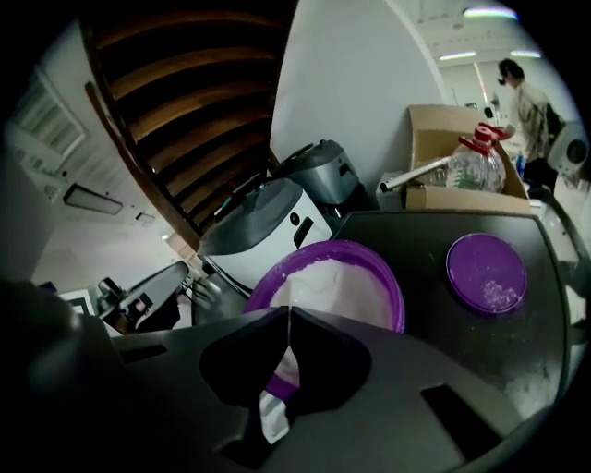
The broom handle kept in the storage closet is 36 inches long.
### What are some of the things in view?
Purple tub, purple lid, cardboard box, clear jug, person

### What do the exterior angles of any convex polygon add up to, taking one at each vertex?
They always add up to 360 degrees.

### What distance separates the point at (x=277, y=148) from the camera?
About 1.536 meters.

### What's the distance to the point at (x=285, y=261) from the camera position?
About 0.189 meters.

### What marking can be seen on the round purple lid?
White powdery smudges

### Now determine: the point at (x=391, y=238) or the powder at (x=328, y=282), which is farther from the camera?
The point at (x=391, y=238).

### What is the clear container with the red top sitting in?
An open cardboard box

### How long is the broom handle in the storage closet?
36 inches

